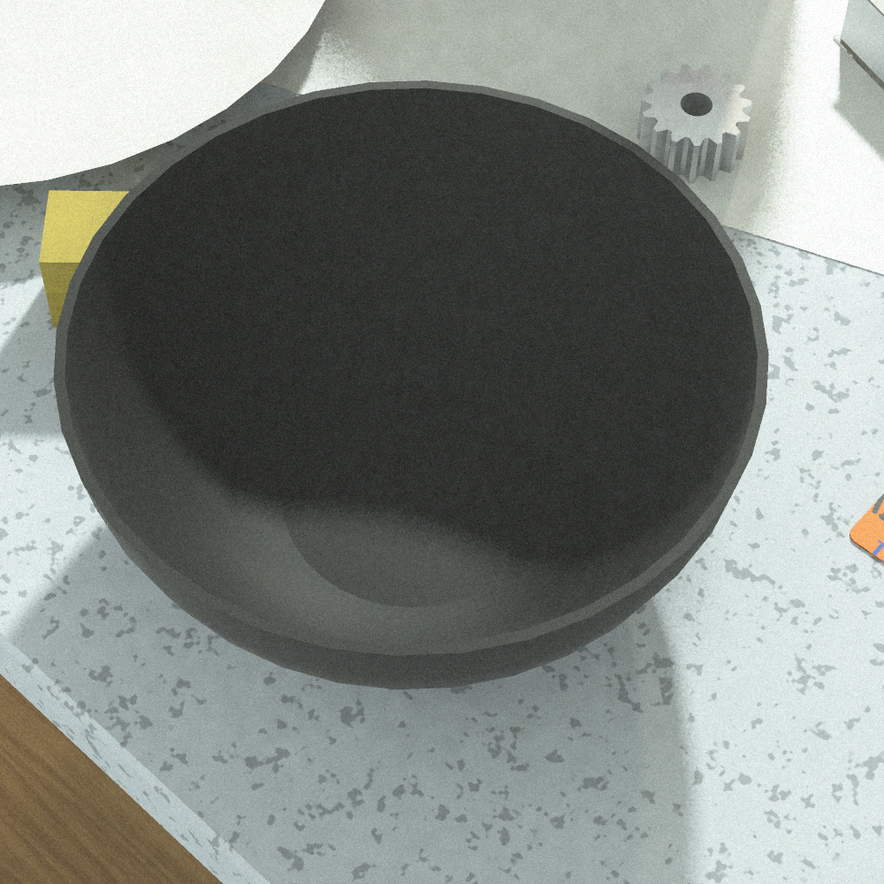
Query: Measure how much further back the gear located at (x=694, y=122) is relative to the spot at (x=665, y=538). Tell me briefly.
Result: About 108 millimeters further away.
Query: Can you measure the bowl located at (x=411, y=380) to the spot at (x=772, y=316)? Tell me briefly.
Result: Best guess: 117 millimeters.
Query: Estimate depth: the bowl located at (x=411, y=380). Tell me briefly.
Result: Maybe 682 millimeters.
Query: What is the distance between the camera and the spot at (x=469, y=548)? Tell me briefly.
Result: Somewhere near 649 millimeters.
Query: How much distance separates the camera from the spot at (x=772, y=316)? Answer in a sentence.
Result: I'd estimate 703 millimeters.
Query: Camera distance of the spot at (x=186, y=821)? Tell me briefly.
Result: Around 610 millimeters.
Query: How far off is the spot at (x=666, y=177) from whoever took this picture? Tell me briefly.
Result: Estimated at 632 millimeters.
